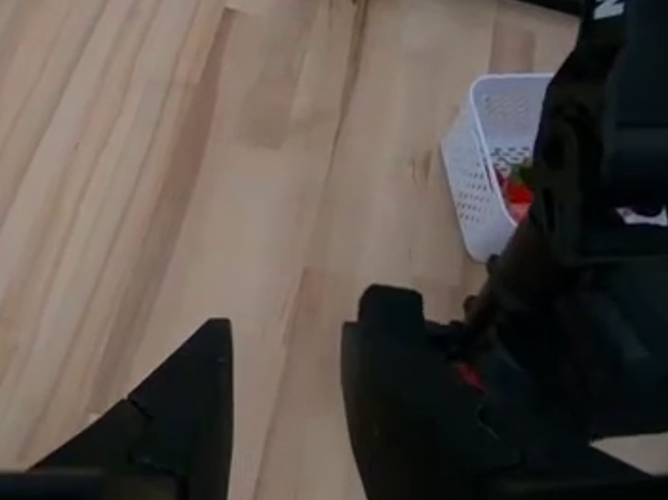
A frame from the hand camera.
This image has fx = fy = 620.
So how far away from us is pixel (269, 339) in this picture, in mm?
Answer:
About 501 millimetres
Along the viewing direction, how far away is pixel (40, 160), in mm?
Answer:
About 511 millimetres
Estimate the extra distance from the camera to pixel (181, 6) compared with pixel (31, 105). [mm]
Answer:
About 84 millimetres
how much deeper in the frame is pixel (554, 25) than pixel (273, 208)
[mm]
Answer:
About 172 millimetres
